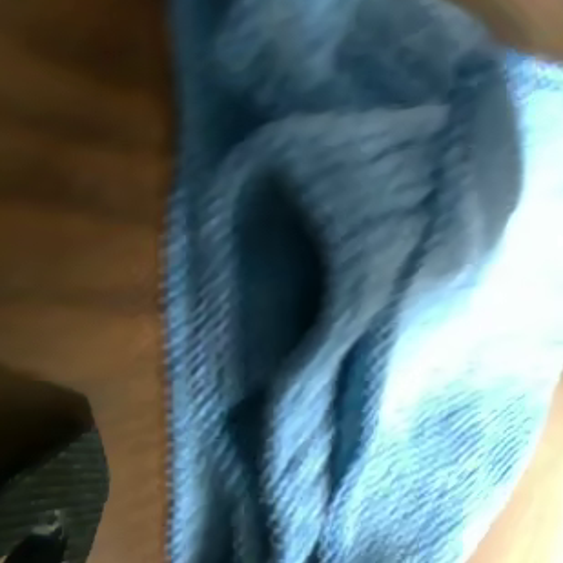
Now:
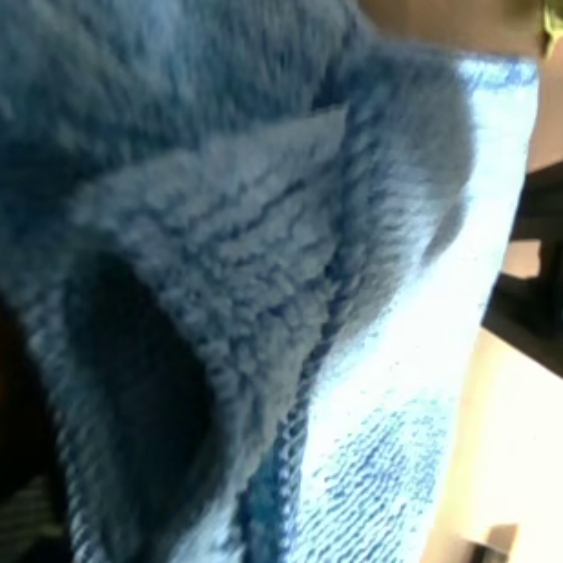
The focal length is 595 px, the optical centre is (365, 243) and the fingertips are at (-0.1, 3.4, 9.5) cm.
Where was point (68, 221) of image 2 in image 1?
[250, 145]
